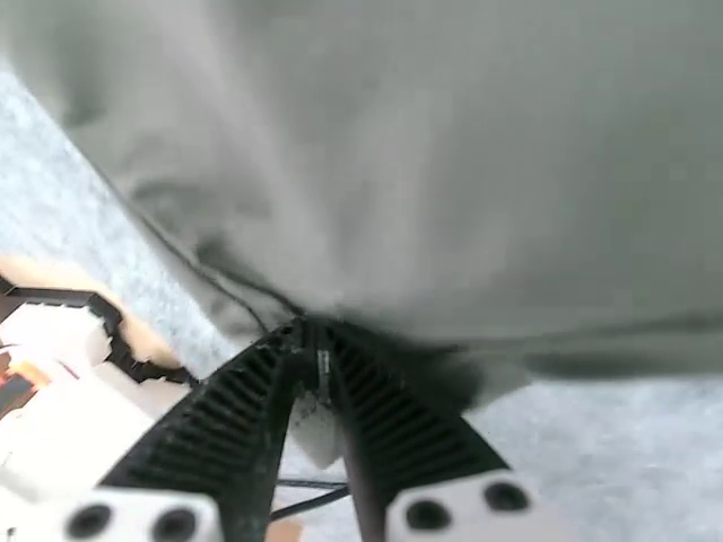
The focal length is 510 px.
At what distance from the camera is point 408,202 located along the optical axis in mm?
112

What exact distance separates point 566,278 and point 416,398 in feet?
0.136

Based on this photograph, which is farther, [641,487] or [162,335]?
[162,335]

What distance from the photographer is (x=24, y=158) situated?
0.170 m

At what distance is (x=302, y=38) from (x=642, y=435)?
0.447 feet

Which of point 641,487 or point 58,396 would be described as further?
point 58,396

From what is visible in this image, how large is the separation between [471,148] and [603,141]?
0.075 feet

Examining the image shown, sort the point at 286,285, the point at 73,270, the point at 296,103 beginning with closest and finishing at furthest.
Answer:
the point at 296,103, the point at 286,285, the point at 73,270

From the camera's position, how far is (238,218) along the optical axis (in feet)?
0.431

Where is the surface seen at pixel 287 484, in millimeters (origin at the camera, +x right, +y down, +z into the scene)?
(-36, 119, 277)

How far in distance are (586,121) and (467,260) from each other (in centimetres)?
3.8

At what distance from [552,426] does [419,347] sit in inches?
2.17

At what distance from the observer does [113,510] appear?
74 mm

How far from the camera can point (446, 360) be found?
5.38 inches

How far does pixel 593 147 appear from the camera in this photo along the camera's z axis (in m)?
0.091

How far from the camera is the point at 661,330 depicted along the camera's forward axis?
0.110m

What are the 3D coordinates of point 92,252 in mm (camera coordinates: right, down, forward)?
(-99, -5, 194)

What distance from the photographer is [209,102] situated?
0.373ft

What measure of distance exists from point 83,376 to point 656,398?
221mm

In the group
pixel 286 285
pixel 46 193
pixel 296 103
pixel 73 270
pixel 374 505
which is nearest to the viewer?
pixel 374 505

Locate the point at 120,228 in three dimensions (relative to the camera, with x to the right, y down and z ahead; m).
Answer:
(-0.080, -0.012, 0.176)

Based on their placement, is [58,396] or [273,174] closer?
[273,174]

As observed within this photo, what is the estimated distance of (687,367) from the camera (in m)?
0.113
